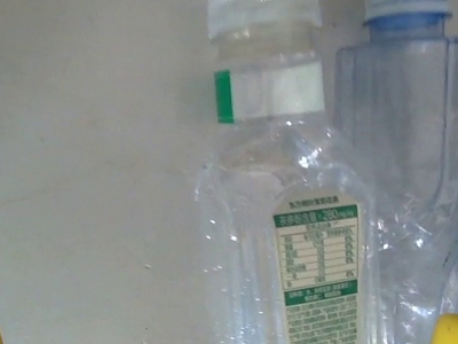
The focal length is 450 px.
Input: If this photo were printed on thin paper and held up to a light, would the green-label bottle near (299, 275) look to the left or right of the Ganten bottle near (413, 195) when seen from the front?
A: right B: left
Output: B
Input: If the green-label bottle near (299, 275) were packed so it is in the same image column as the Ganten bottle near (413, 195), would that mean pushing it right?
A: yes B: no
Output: A
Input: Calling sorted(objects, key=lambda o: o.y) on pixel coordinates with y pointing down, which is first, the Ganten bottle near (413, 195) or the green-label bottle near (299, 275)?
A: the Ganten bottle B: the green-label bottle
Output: A
